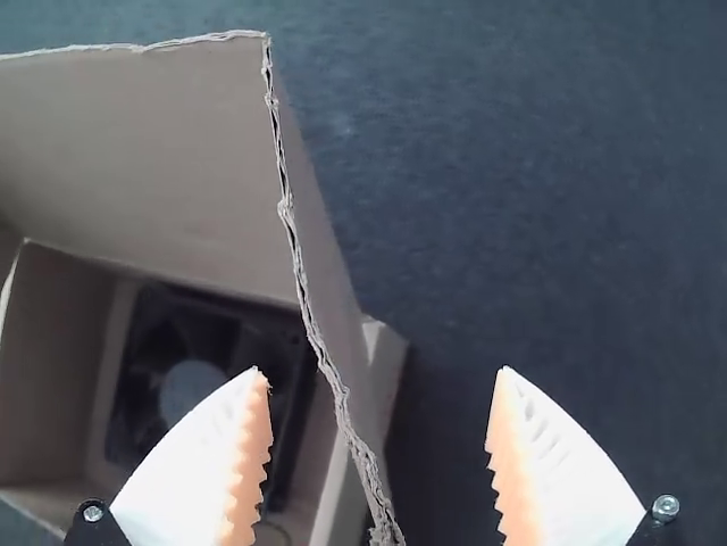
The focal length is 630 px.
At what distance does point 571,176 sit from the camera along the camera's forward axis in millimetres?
296

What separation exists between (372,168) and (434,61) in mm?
71

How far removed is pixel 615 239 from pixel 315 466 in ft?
0.60

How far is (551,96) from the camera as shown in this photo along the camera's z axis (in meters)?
0.30

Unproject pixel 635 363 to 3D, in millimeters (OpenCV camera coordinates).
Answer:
(126, 37, 275)

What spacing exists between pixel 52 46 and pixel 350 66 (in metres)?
0.24

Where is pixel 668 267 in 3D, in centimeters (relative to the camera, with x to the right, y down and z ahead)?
(14.7, -0.9, 28.0)

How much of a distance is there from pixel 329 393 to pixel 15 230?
0.564 ft

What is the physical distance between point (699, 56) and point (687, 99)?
0.04 meters

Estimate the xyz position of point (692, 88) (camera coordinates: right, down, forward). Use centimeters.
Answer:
(18.1, -11.2, 29.3)

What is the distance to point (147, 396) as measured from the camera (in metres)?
0.29

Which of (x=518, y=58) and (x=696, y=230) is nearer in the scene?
(x=696, y=230)

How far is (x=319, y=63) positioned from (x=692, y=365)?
0.26 meters

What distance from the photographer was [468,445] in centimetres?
28.3

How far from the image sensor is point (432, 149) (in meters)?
0.31

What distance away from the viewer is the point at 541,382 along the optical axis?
0.28 meters

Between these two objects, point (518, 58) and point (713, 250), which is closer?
point (713, 250)

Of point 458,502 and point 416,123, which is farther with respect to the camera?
point 416,123

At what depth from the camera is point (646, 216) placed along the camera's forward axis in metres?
0.29

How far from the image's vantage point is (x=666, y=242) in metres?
0.28

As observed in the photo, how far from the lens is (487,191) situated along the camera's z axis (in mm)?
302
